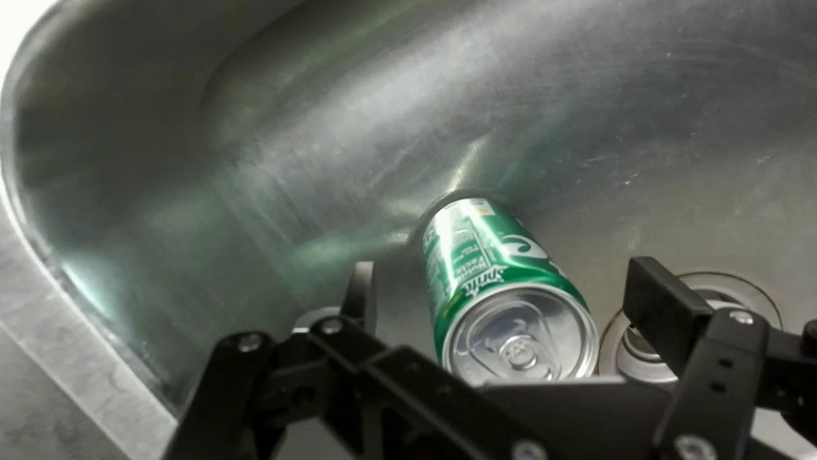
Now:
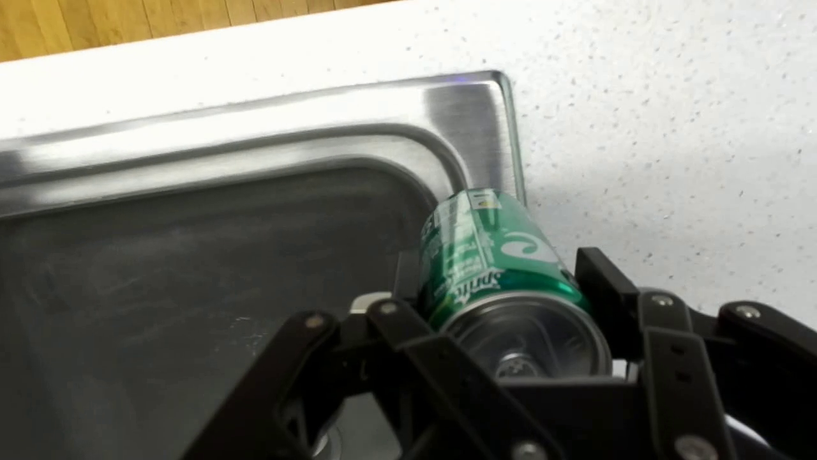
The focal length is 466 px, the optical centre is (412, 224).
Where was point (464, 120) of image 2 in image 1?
out of view
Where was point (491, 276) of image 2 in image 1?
moved
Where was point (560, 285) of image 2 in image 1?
moved
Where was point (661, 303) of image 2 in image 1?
on the gripper
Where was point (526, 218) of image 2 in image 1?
moved
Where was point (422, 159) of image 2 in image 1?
out of view
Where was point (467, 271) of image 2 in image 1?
moved
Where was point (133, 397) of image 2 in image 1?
hidden
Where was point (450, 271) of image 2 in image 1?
moved
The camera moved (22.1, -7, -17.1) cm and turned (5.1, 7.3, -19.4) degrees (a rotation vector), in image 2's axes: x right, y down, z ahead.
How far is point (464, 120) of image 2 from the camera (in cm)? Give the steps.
Match in image 1: out of view, so can't triangulate
Depth by eye ≈ 26.2 cm
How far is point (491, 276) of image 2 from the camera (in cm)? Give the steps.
Match in image 1: it moved, so can't triangulate
Depth by eye ≈ 13.9 cm
